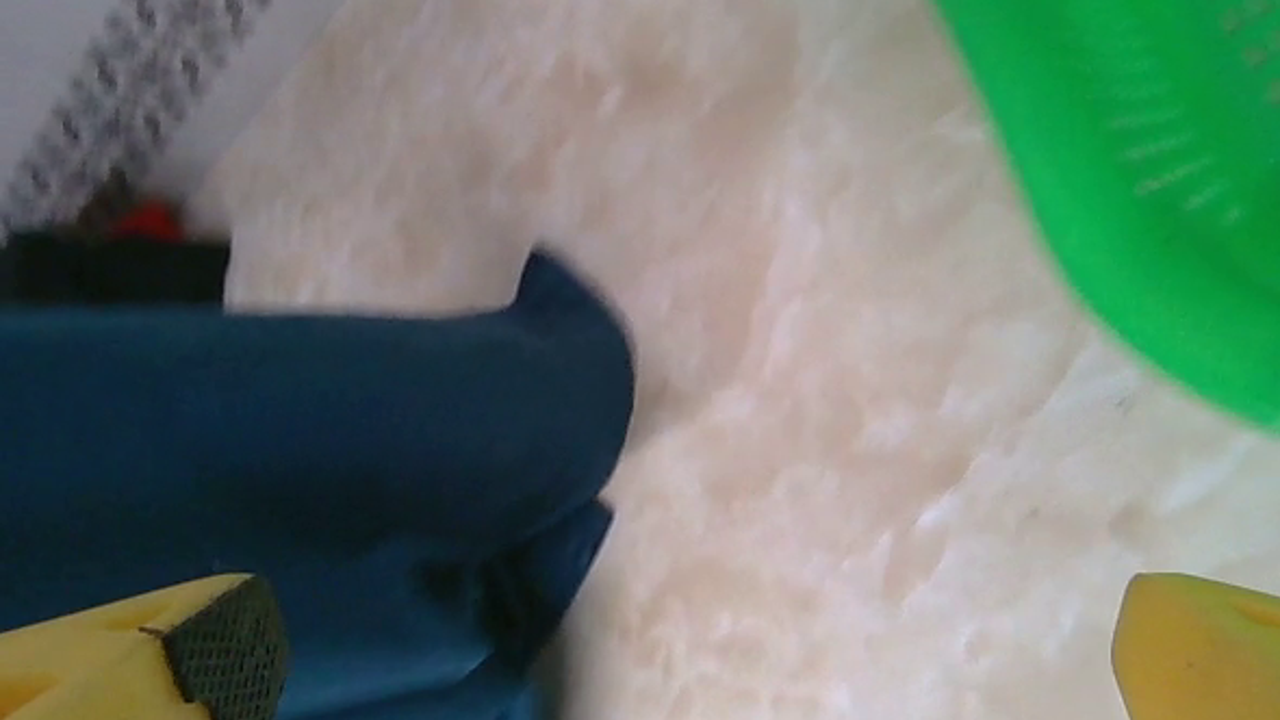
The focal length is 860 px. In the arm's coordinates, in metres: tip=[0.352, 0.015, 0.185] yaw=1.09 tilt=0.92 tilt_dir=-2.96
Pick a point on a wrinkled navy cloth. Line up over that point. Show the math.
Wrinkled navy cloth: at (406, 471)
Going straight down, the gripper lands at: (1111, 539)
Error right in the picture ≈ -0.177 m
Error up in the picture ≈ 0.019 m
Picture right, in the arm's axes = (cos(yaw), sin(yaw)) = (cos(1.09), sin(1.09)) = (0.462, 0.887)
Picture up, in the arm's axes = (-sin(yaw), cos(yaw)) = (-0.887, 0.462)
Move = error right × picture right + error up × picture up = -0.177 × (0.462, 0.887) + 0.019 × (-0.887, 0.462) = (-0.099, -0.148) m
New position = tip + move = (0.352, 0.015) + (-0.099, -0.148) = (0.253, -0.133) m
Length of the move = √((-0.099)² + (-0.148)²) = 0.178 m
Lined up before the move (within 0.02 m)? 0.178 ≥ 0.02, so no
